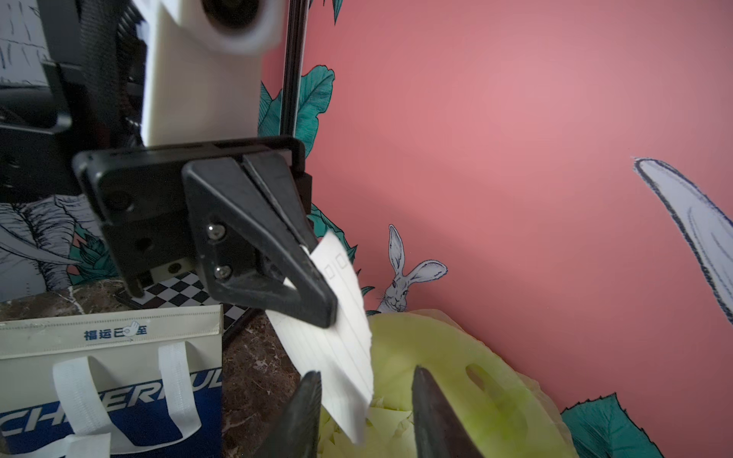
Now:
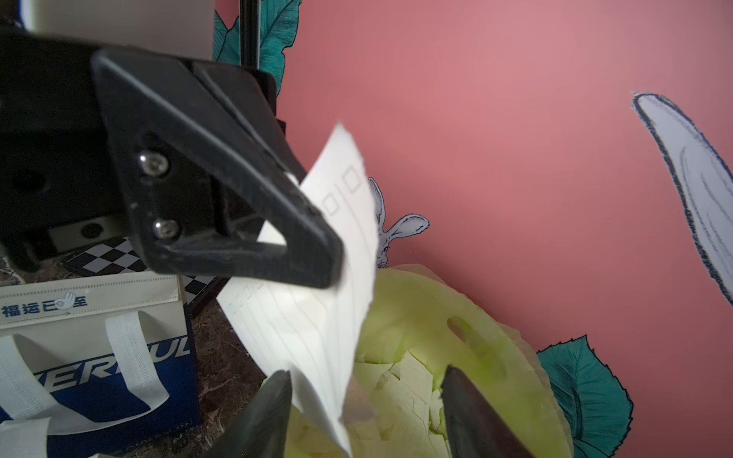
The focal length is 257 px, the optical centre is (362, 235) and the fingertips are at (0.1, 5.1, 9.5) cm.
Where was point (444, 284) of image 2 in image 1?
[461, 330]
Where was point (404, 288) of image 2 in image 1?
[421, 332]
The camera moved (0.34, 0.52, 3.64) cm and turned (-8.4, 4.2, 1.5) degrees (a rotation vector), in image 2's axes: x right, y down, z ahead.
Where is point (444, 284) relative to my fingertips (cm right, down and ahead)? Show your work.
Match in image 1: (461, 330)
Lens distortion: small
With the camera's turn undone = (461, 330) rotated by (8.4, -4.2, -1.5) degrees = (438, 285)
Parallax in x = 438 - 444 = -6 px, too small to triangulate
Estimated depth ≈ 33.5 cm
Right of the camera ≈ 10.6 cm
Down from the camera ≈ 6.0 cm
From the fingertips = (right, down, depth) - fingertips = (10.6, 6.0, 33.5) - (0.1, 5.1, 9.5) = (10.5, 0.9, 24.0) cm
Would closing now pinch that exact spot? no
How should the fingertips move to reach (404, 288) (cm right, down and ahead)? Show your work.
Match in image 1: (421, 332)
Lens distortion: small
With the camera's turn undone = (421, 332) rotated by (8.4, -4.2, -1.5) degrees = (401, 289)
Parallax in x = 401 - 404 = -3 px, too small to triangulate
Estimated depth ≈ 34.6 cm
Right of the camera ≈ 5.6 cm
Down from the camera ≈ 6.7 cm
From the fingertips = (right, down, depth) - fingertips = (5.6, 6.7, 34.6) - (0.1, 5.1, 9.5) = (5.5, 1.6, 25.1) cm
Would closing now pinch that exact spot? no
